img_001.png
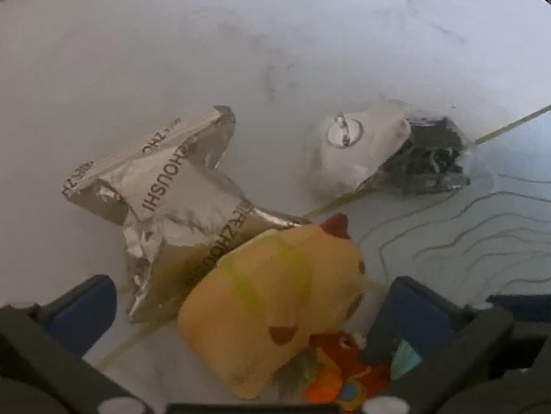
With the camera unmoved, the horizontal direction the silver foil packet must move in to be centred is right.
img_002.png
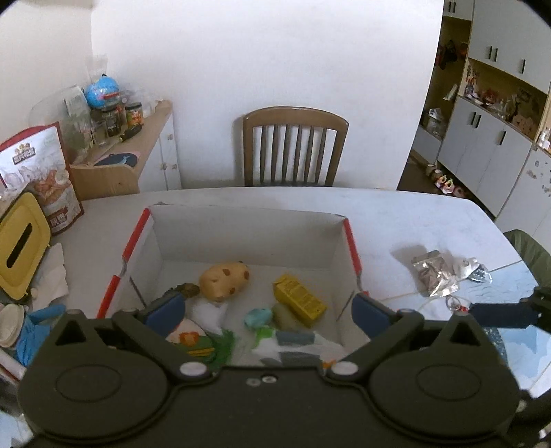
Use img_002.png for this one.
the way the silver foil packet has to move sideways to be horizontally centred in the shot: left.
